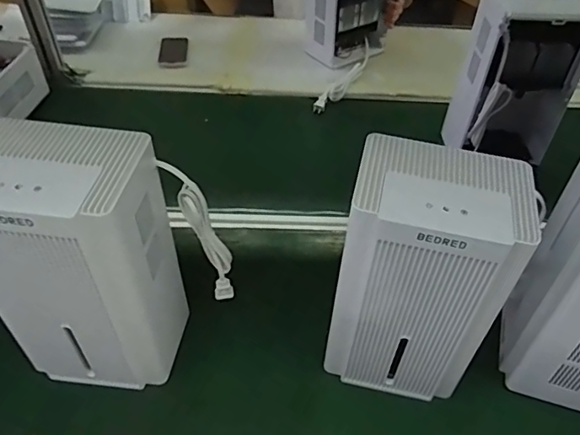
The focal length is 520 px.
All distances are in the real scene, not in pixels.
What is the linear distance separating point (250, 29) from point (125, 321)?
1.090 m

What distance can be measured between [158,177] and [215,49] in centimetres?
85.0

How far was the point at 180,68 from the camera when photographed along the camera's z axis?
1.318 meters

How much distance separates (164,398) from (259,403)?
0.167 metres

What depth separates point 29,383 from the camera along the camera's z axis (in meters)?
0.852

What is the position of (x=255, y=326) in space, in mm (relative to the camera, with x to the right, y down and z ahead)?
(-63, 205, 986)

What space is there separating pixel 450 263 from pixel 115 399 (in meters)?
0.657

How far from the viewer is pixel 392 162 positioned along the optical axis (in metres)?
0.569

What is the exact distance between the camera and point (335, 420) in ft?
2.979

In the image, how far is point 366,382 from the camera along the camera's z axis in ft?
2.471

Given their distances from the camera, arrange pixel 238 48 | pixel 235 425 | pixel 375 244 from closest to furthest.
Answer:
pixel 375 244 < pixel 235 425 < pixel 238 48

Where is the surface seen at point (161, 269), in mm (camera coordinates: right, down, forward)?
(-165, 67, 684)

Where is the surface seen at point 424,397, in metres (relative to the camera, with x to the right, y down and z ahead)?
(0.195, 0.261, 0.742)

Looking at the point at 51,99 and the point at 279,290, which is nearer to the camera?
the point at 279,290

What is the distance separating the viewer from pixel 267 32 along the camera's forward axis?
1.489 meters

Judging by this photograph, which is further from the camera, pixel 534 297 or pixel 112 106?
pixel 112 106

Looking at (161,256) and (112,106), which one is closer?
(161,256)

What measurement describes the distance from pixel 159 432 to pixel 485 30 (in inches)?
36.47

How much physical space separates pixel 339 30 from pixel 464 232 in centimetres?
93.1

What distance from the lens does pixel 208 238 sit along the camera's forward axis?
715 millimetres

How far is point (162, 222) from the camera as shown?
0.657 meters

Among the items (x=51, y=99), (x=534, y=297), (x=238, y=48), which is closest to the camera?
(x=534, y=297)

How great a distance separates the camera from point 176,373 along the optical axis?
0.964m
